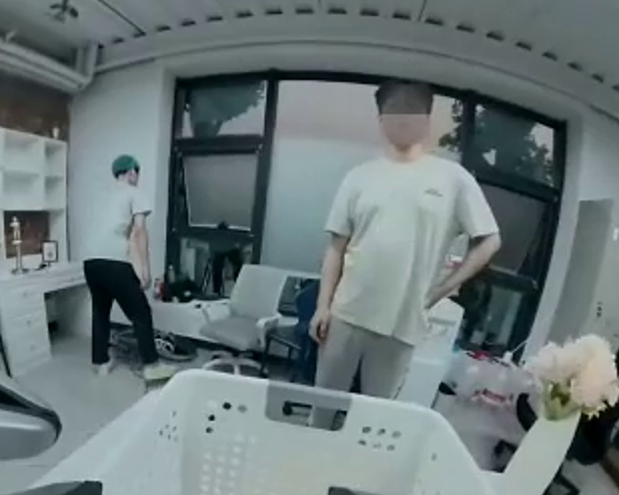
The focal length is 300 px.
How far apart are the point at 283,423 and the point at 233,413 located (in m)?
0.050

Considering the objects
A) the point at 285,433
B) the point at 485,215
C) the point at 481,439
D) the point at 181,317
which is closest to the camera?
the point at 285,433

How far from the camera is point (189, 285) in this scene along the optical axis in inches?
116.20

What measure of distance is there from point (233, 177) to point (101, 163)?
1320mm

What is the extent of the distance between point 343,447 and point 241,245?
2.782m

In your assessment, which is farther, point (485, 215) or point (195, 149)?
point (195, 149)

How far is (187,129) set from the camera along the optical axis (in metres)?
2.940

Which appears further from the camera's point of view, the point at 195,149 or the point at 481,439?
the point at 195,149

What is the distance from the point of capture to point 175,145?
287.8 cm

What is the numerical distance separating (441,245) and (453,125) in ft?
6.903

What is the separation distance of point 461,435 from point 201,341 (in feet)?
7.536

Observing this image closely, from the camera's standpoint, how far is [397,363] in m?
1.113

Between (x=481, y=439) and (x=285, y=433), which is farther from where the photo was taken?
(x=481, y=439)

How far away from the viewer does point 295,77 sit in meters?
2.826

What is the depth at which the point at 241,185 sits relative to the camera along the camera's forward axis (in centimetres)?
291.7

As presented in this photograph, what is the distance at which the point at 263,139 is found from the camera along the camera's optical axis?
2821 millimetres

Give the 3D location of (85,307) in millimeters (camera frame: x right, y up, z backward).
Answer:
(-2141, -471, -2374)

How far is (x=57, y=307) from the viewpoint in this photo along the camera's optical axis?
2.370 metres

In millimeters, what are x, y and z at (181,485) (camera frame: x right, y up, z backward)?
(-124, -246, -230)

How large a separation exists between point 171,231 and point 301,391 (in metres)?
3.032

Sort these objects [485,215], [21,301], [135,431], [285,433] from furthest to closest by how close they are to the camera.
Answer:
[21,301], [485,215], [285,433], [135,431]

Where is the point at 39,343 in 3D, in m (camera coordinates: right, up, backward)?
(-2.092, -0.631, -1.677)

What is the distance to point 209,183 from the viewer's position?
9.690 feet
